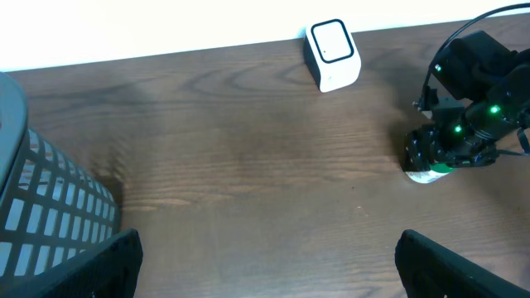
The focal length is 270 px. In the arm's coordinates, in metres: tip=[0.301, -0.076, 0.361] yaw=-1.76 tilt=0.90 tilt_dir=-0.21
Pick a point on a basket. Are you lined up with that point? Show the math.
Basket: pixel (60, 211)
Where the gripper would land if lowered straight down: (260, 268)
Error right in the picture: about -0.218 m
Error up in the picture: about 0.051 m
Picture right, in the arm's axes = (cos(yaw), sin(yaw)) = (cos(-1.76), sin(-1.76)) = (-0.188, -0.982)
Picture up, in the arm's axes = (-sin(yaw), cos(yaw)) = (0.982, -0.188)
Move = error right * picture right + error up * picture up = -0.218 * (-0.188, -0.982) + 0.051 * (0.982, -0.188) = (0.091, 0.204) m
Goal = tip + move = (0.301, -0.076) + (0.091, 0.204) = (0.392, 0.128) m
Distance to move = sqrt(0.091^2 + 0.204^2) = 0.223 m
Lined up (within 0.02 m)? 0.223 >= 0.02, so no
